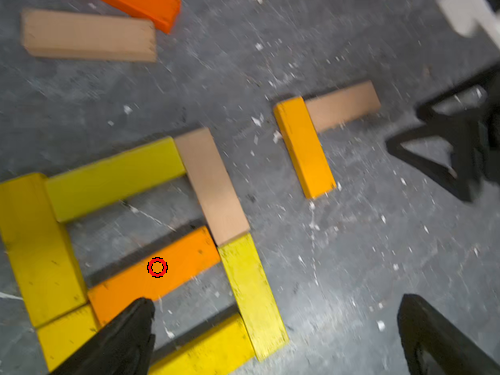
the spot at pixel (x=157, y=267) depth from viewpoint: 7.7 in
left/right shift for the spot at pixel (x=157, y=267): left by 3.5 in
